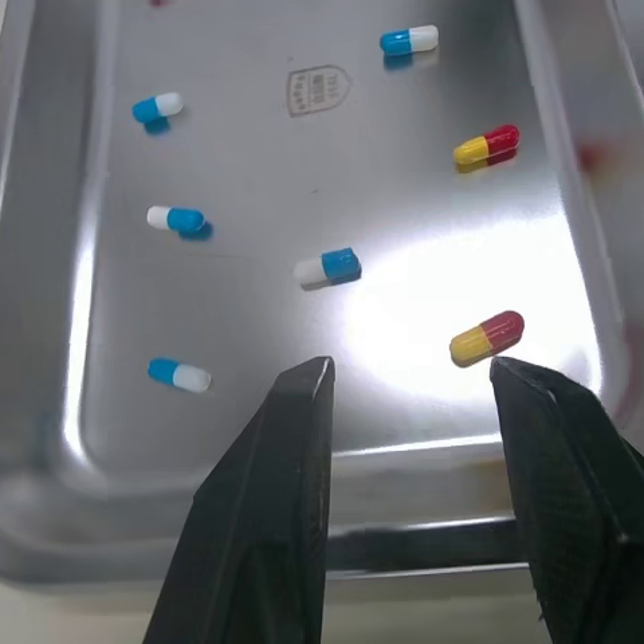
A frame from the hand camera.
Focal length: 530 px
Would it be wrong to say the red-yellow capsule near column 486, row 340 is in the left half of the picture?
Yes.
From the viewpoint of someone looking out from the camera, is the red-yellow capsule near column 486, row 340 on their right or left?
Right.
